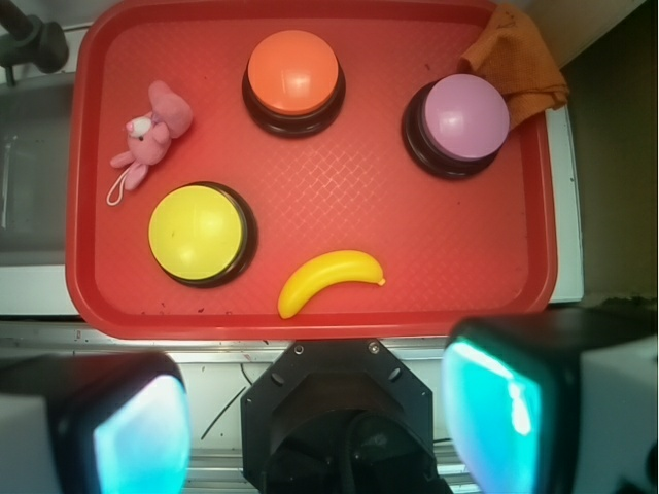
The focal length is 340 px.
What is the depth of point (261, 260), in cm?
28.9
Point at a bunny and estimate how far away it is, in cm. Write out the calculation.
Location: (151, 131)
Edge pixels: (109, 204), (176, 95)
Size in the image = √((176 − 109)² + (204 − 95)²) = 128 px
Actual size ≈ 11.1 cm
Distance from the camera = focal length × actual size / size in the image = 340 × 11.1 / 128 = 29.5 cm
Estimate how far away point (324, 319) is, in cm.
28.3
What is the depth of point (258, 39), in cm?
29.9
